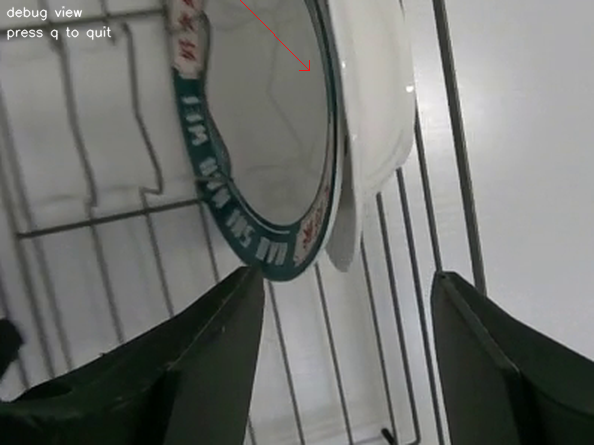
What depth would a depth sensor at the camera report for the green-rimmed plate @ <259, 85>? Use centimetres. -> 28.0
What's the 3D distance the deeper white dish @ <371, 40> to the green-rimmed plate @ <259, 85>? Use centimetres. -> 8.3
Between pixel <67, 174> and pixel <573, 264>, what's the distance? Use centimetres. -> 34.8
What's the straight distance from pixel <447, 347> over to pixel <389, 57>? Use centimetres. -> 13.3
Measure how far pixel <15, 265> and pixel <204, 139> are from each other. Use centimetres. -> 13.4
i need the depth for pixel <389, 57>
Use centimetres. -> 21.8
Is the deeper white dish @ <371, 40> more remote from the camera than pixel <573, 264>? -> Nope.
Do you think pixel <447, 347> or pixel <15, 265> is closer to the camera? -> pixel <447, 347>
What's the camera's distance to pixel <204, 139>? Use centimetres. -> 34.2
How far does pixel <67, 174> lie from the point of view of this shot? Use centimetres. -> 35.4
